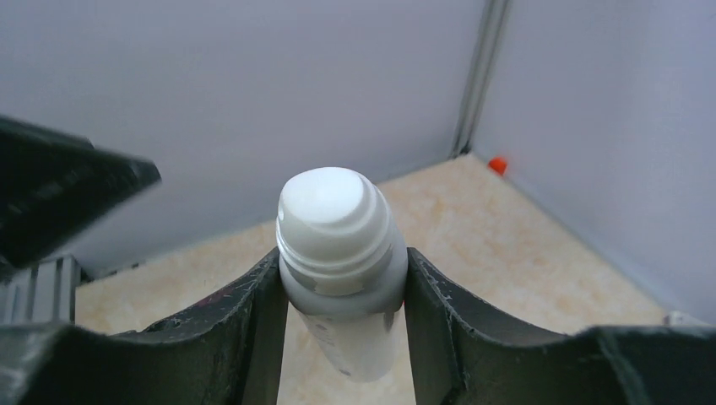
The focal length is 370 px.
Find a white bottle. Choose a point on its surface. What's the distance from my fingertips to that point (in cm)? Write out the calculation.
Where the fingertips would meet: at (348, 255), depth ≈ 14.9 cm
White bottle: at (339, 238), depth ≈ 9.9 cm
Forward = object depth - fingertip depth = 9.9 - 14.9 = -5.0 cm
Right of the fingertips ≈ -0.1 cm
Down from the fingertips ≈ -1.1 cm
Straight-line distance = √(forward² + right² + down²) = √((-5.0)² + (-0.1)² + (-1.1)²) = 5.1 cm
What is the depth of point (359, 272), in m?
0.10
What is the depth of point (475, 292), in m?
0.51
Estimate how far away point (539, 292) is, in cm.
50.9
